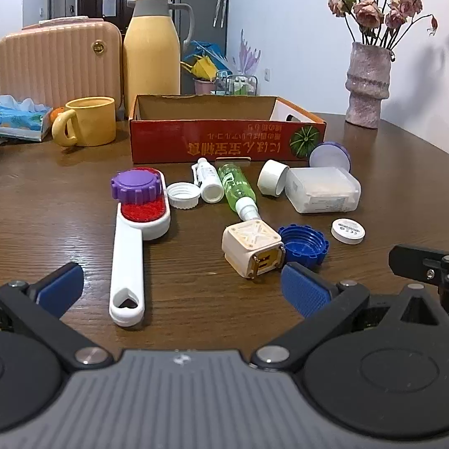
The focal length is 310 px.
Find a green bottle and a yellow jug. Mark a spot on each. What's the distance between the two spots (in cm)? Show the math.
Green bottle: pixel (241, 197), depth ≈ 34.6 cm
Yellow jug: pixel (150, 47), depth ≈ 65.0 cm
Offset in the image plane ≈ 35.7 cm
Depth offset = 65.0 − 34.6 = 30.4 cm
Straight-line distance = √(offset in the image plane² + depth offset²) = √(35.7² + 30.4²) = 46.9 cm
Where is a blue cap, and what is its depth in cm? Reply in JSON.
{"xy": [305, 244], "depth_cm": 28.1}
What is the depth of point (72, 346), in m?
0.062
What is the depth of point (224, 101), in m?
0.678
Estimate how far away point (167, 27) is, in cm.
65.6
